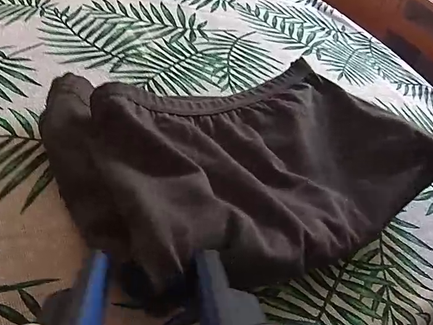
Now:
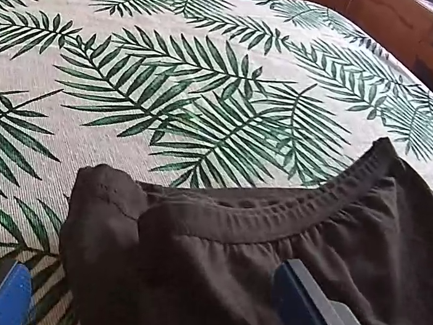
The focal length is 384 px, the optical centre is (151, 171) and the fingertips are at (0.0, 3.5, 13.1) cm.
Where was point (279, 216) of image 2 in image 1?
[202, 103]
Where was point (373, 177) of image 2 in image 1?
[289, 82]
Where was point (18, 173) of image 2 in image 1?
[11, 94]
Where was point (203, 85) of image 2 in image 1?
[154, 34]
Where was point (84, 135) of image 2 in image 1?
[59, 69]
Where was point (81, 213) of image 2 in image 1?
[52, 104]
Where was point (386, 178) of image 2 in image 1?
[301, 83]
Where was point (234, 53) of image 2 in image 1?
[183, 13]
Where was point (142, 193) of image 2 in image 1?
[95, 87]
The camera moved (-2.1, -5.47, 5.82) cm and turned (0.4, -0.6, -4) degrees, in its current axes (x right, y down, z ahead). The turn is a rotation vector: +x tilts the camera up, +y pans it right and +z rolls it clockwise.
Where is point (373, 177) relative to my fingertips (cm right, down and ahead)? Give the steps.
Match in image 1: (289, 82)
Lens distortion: too large to triangulate
Depth by eye ≈ 18.2 cm
Right of the camera ≈ 12.0 cm
Down from the camera ≈ 0.3 cm
From the fingertips = (right, down, depth) - fingertips = (12.0, 0.3, 18.2) - (0.0, 3.5, 13.1) = (12.0, -3.2, 5.1) cm
Would the fingertips close on that exact spot? no
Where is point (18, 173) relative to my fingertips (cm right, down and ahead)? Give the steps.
Match in image 1: (11, 94)
Lens distortion: too large to triangulate
Depth by eye ≈ 17.5 cm
Right of the camera ≈ -6.3 cm
Down from the camera ≈ 0.1 cm
From the fingertips = (right, down, depth) - fingertips = (-6.3, 0.1, 17.5) - (0.0, 3.5, 13.1) = (-6.3, -3.4, 4.4) cm
Would the fingertips close on that exact spot? no
